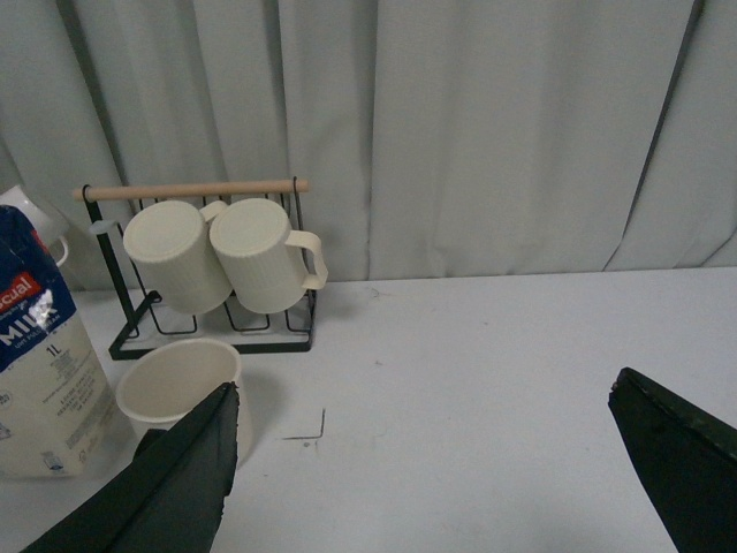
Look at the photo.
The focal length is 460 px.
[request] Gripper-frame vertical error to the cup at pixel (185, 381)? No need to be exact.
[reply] 21 cm down.
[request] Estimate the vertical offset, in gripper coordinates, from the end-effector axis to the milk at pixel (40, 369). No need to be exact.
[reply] 13 cm down.
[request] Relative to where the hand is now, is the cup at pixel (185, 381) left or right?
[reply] Left.
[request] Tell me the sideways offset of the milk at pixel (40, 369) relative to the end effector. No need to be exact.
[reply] 22 cm left.
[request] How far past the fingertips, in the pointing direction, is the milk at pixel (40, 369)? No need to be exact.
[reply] Approximately 15 cm.
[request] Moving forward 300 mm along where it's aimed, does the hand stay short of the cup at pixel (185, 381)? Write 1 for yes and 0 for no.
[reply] 0
